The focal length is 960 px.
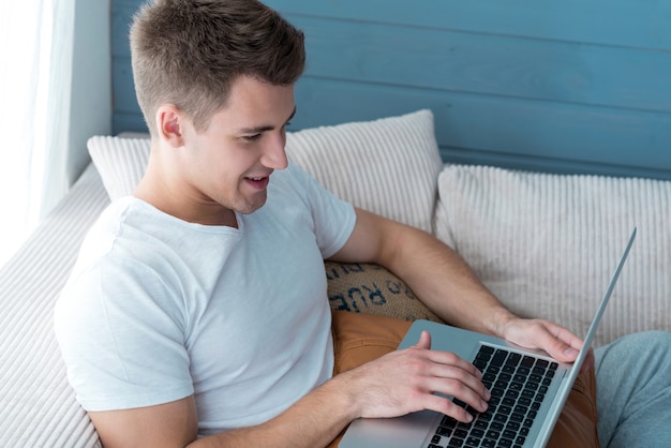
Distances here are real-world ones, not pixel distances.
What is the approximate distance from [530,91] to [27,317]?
4.09 ft

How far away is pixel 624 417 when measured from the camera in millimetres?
1629

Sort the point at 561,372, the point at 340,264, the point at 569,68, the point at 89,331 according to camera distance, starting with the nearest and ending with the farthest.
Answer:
the point at 89,331
the point at 561,372
the point at 340,264
the point at 569,68

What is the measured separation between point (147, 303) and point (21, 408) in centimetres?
22

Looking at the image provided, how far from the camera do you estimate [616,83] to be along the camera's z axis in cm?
216

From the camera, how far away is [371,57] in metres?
2.20

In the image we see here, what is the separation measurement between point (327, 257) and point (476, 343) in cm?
34

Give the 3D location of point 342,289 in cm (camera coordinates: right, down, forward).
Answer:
(1, 12, 170)

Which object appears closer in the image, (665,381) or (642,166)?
(665,381)

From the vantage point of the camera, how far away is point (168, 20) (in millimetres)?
1320

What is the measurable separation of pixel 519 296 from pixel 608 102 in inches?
21.1

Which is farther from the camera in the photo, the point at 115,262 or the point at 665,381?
the point at 665,381

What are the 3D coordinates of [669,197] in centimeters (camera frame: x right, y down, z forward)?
(70, -6, 201)

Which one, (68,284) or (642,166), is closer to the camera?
(68,284)

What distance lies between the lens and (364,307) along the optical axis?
1686mm

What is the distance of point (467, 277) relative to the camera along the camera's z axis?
1757 mm

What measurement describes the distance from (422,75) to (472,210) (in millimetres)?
390

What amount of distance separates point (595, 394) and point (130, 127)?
1287mm

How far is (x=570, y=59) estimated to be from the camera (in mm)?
2150

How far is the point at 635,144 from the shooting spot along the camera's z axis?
2.22 metres

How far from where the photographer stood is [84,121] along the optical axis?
2.13 meters

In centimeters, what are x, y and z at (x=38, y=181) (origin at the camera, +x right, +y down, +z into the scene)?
(-57, -8, 185)

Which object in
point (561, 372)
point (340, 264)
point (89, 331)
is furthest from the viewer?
point (340, 264)
